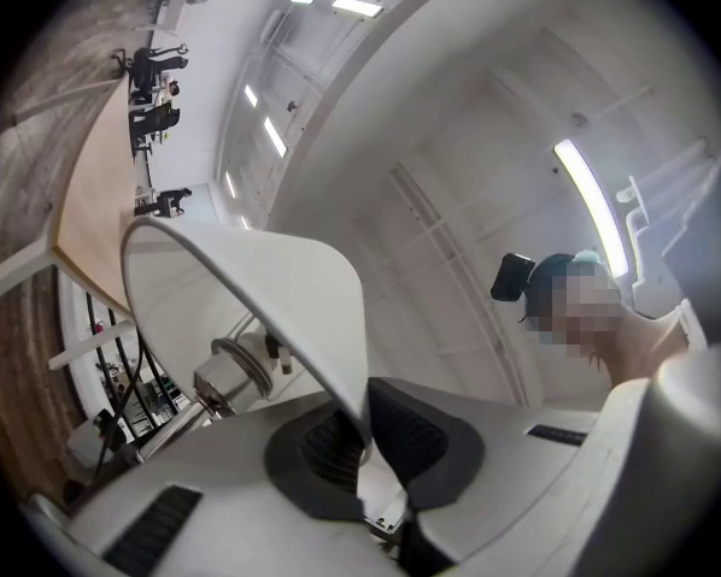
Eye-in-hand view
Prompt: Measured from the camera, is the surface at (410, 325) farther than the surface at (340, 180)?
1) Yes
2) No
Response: 1

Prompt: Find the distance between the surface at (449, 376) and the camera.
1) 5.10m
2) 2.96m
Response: 2

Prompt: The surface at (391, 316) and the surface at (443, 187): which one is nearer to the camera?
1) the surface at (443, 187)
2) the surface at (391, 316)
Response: 1

